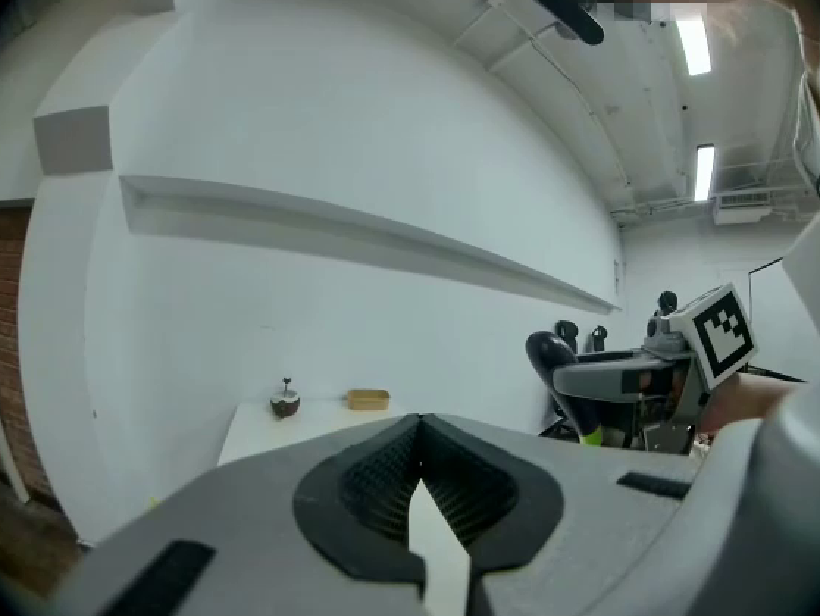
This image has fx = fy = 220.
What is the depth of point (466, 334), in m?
1.220
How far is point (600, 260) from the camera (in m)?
2.253
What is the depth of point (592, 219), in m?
2.187
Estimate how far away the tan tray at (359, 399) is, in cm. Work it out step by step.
True size ≈ 16.5 cm
Edges: (347, 399), (390, 399)
Apparent size = 390 − 347 = 43 px
Distance from the camera = focal length × true size ÷ apparent size = 220 × 16.5 ÷ 43 = 84.4 cm
